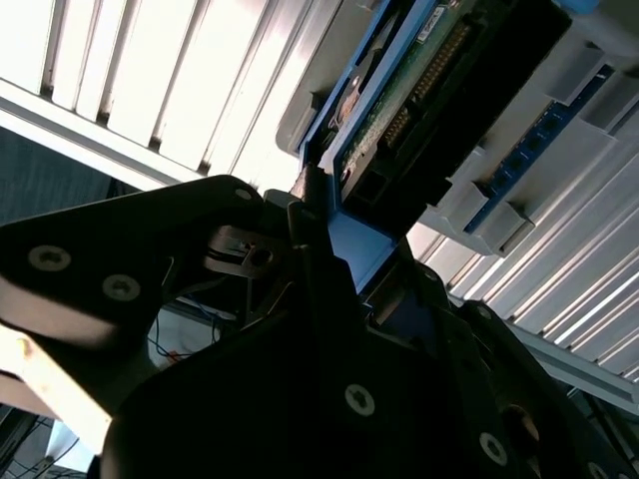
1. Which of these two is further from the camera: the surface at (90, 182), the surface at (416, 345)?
surface at (90, 182)
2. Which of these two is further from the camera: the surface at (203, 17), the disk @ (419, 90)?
surface at (203, 17)
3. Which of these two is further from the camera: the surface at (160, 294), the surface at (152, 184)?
surface at (152, 184)
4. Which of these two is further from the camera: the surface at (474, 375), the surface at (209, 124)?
surface at (209, 124)
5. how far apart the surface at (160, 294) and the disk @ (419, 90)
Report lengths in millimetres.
83
